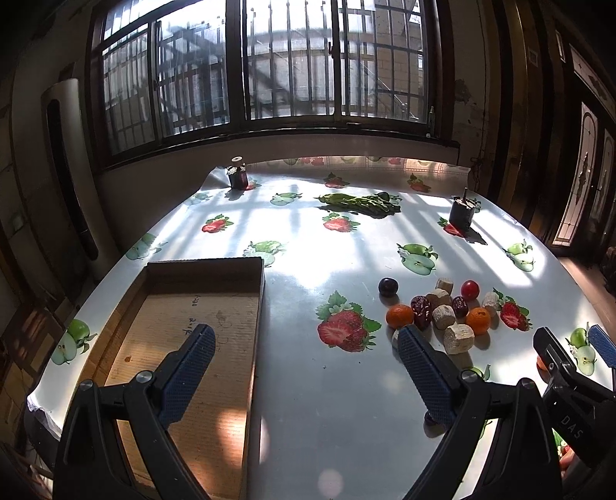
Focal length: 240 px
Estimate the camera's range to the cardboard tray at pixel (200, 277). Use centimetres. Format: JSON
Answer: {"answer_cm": 33.1}
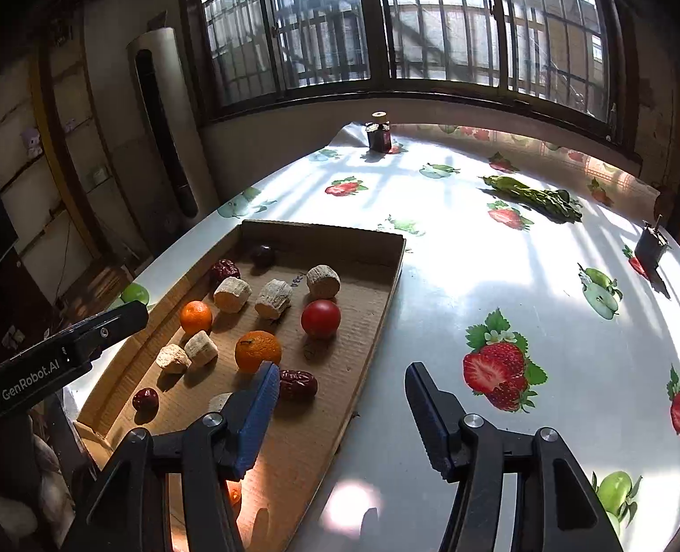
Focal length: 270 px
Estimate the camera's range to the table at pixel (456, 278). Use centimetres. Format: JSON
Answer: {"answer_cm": 25.2}
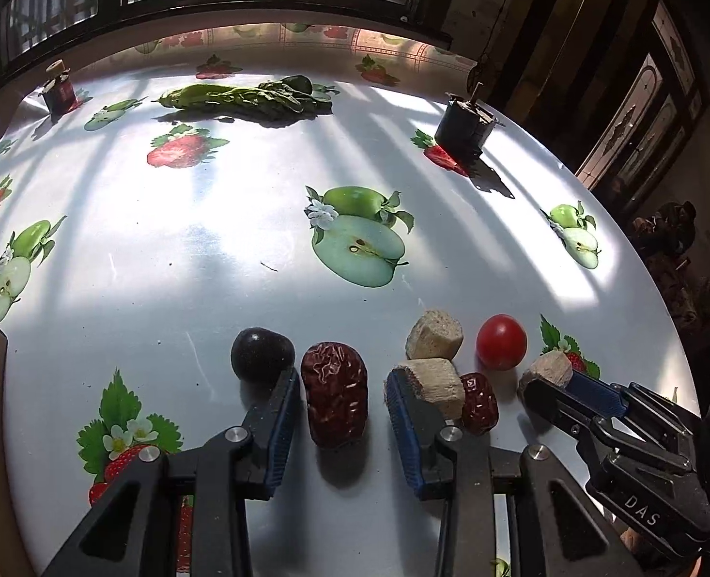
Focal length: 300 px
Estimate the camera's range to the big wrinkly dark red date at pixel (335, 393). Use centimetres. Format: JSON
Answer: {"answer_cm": 10.0}
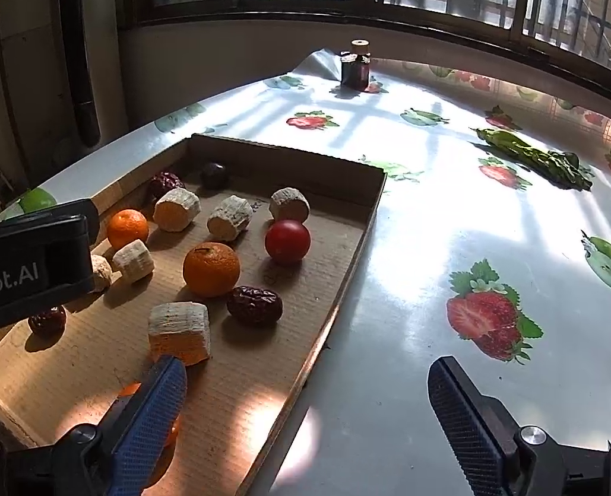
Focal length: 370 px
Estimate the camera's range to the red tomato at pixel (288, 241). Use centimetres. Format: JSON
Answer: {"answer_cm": 23.7}
